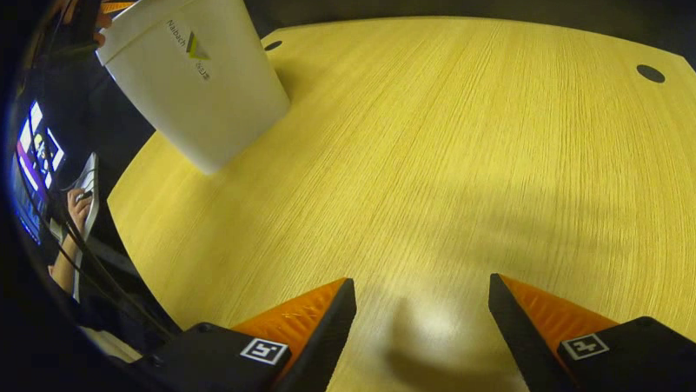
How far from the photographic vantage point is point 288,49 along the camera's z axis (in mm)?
550

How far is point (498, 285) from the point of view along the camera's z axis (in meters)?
0.135

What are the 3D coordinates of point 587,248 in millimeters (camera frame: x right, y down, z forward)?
(186, 58, 158)

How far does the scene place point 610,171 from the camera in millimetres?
172

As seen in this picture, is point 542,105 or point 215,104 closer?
point 542,105

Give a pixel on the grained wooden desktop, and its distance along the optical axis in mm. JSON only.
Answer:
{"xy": [473, 143], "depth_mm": 252}

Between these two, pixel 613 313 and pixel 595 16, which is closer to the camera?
pixel 613 313

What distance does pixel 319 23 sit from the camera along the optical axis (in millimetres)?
594

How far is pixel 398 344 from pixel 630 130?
1.124 ft

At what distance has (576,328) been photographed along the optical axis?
7.0cm

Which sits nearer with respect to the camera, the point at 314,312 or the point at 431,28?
the point at 314,312

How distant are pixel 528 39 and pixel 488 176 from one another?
1.045ft

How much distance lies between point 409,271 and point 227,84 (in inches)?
12.65

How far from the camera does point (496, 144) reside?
0.241m

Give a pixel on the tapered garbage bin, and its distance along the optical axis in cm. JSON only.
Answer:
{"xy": [199, 78], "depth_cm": 27.9}

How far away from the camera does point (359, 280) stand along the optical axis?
0.230 metres

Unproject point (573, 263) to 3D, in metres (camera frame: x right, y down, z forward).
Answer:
(0.170, 0.070, 0.159)

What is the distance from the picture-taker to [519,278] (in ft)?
0.577

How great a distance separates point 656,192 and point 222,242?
47.7 centimetres
